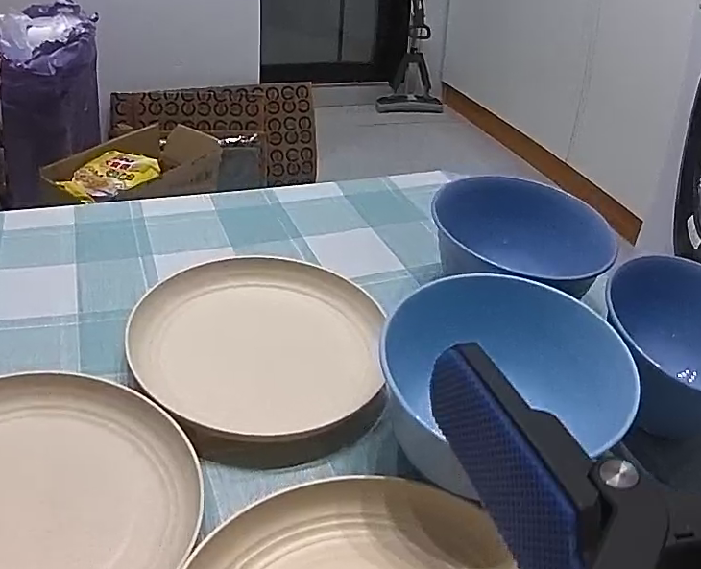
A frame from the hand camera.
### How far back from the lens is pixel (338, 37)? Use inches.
81.1in

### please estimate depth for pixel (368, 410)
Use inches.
16.4in

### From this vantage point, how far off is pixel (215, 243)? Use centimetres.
56.2cm

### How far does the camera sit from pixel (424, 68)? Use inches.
85.1in

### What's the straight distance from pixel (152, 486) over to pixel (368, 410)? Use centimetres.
15.8cm

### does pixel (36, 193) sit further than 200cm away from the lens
no

